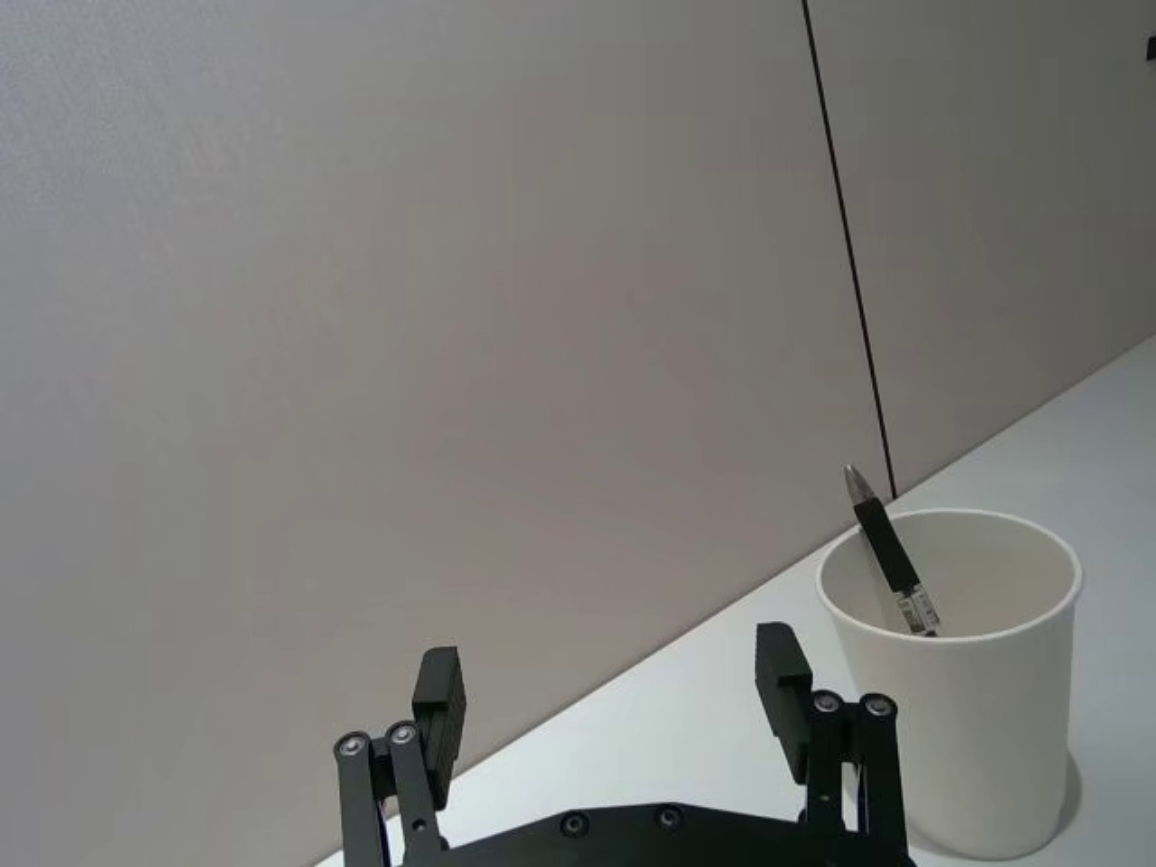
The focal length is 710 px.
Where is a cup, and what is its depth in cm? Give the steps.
Position in the image: (981, 690)
Edge pixels: (853, 674), (1069, 691)
Apparent size = √((1069 − 853)² + (691 − 674)²) = 217 px
True size ≈ 7.3 cm
Depth = focal length × true size / apparent size = 710 × 7.3 / 217 = 23.9 cm
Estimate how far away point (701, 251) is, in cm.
43.5
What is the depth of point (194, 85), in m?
0.300
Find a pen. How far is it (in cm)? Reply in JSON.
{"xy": [900, 577], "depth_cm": 28.8}
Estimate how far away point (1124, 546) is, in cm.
42.2
